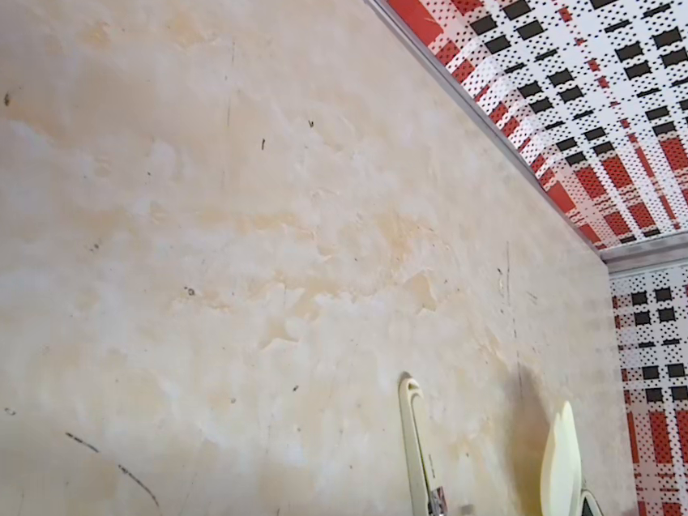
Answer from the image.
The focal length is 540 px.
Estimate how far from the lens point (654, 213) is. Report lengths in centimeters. The camera is 79.1 centimeters from point (654, 213).
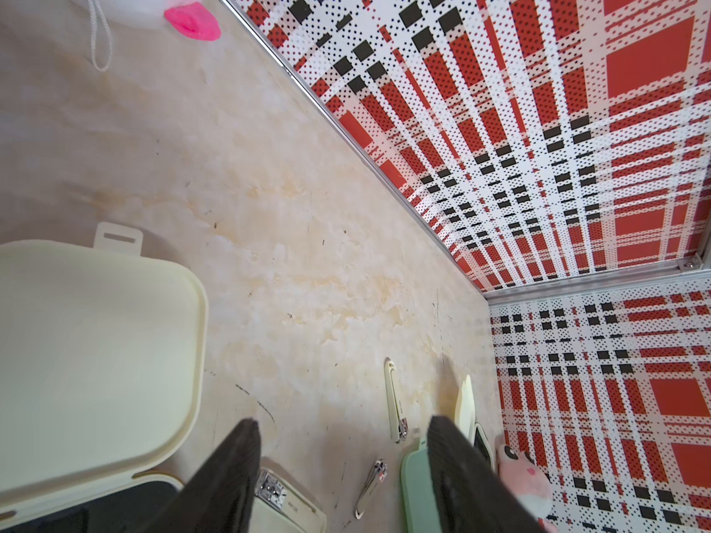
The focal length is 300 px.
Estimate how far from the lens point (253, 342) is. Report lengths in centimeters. The camera is 24.0 centimeters from point (253, 342).
